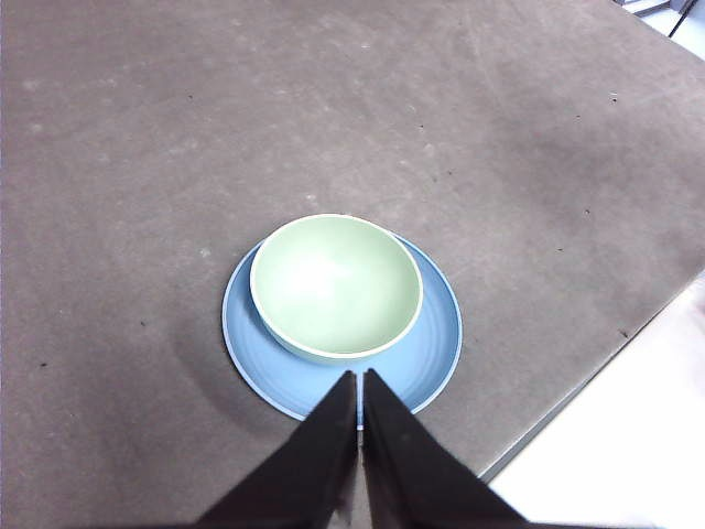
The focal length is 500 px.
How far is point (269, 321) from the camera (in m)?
0.387
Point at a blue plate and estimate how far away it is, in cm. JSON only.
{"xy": [416, 368], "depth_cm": 41.7}
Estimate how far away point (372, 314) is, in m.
0.437
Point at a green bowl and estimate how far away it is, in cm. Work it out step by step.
Pixel: (336, 287)
Endpoints: (254, 298), (420, 274)
Apparent size = √((420 − 254)² + (298 − 274)²) = 168 px
True size ≈ 14.1 cm
Distance from the camera = focal length × true size / apparent size = 500 × 14.1 / 168 = 42.0 cm
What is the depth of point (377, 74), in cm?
66.5
